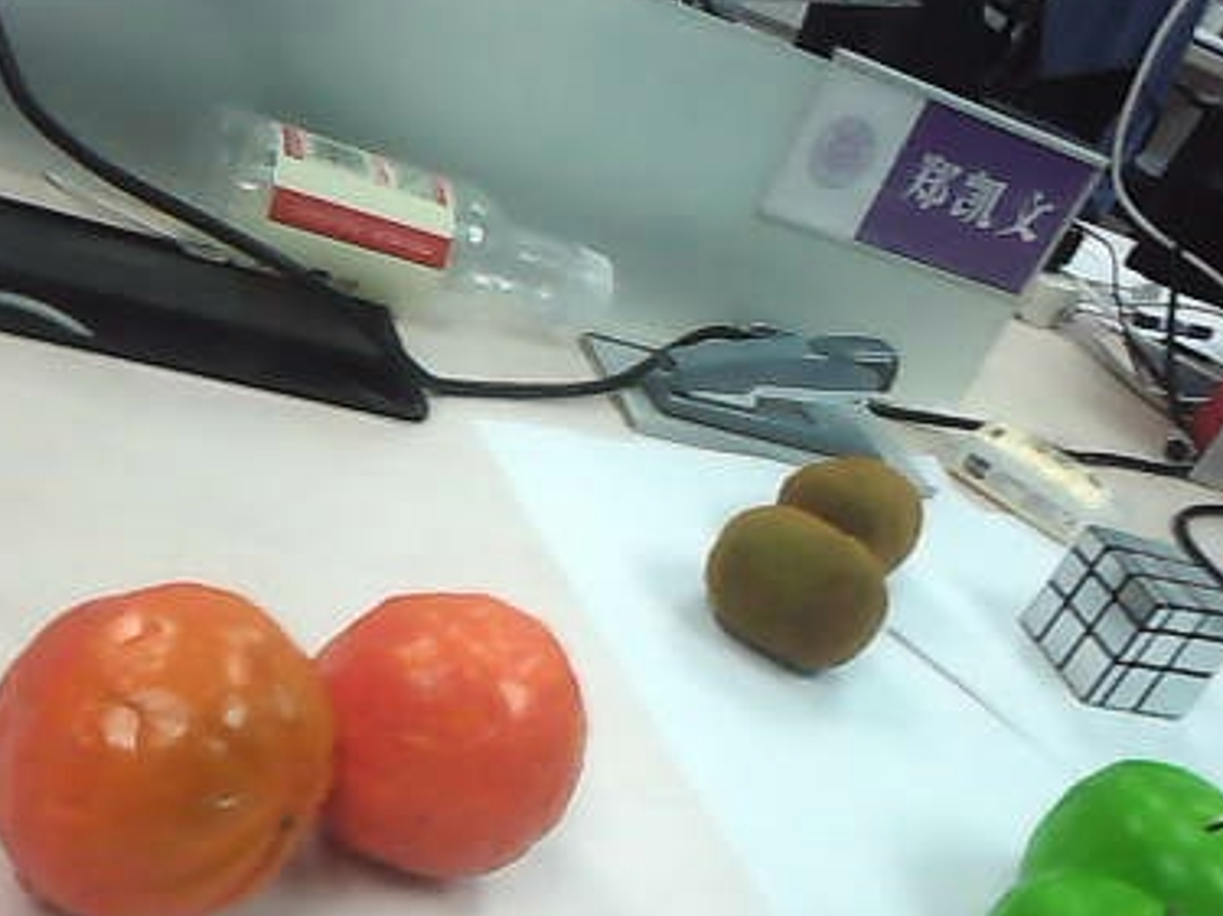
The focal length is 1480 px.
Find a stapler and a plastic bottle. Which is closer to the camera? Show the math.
Stapler: pixel (777, 392), depth ≈ 73.1 cm
Plastic bottle: pixel (406, 236), depth ≈ 65.1 cm
Compare the depths: 65.1 < 73.1
Closer to the camera: plastic bottle
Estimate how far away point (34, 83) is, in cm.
63.7
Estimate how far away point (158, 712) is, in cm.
31.3
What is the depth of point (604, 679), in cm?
51.2
